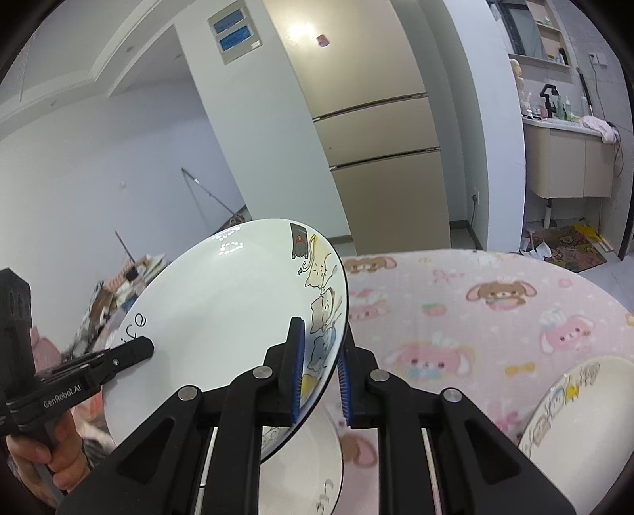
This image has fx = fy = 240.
**Question:** Would you say the beige fridge near (380, 159) lies more than 0.55 m from where the camera is? Write 1 for yes and 0 for no.
**Answer:** 1

**Question:** How much is the distance from the beige fridge near (380, 159) to pixel (173, 85)?
**Answer:** 3.309 m

**Question:** what depth is pixel (309, 103) at
**Answer:** 0.914 m

**Question:** Can you tell me whether the pink cartoon tablecloth near (476, 317) or pixel (286, 435) is closer to the camera?
**Answer:** pixel (286, 435)

**Question:** Give me the direct distance from the pink cartoon tablecloth near (476, 317) to pixel (286, 435).
**Answer:** 0.240 m

**Question:** Which is nearer to us in this shot, pixel (409, 224) or pixel (358, 107)?
**Answer:** pixel (358, 107)

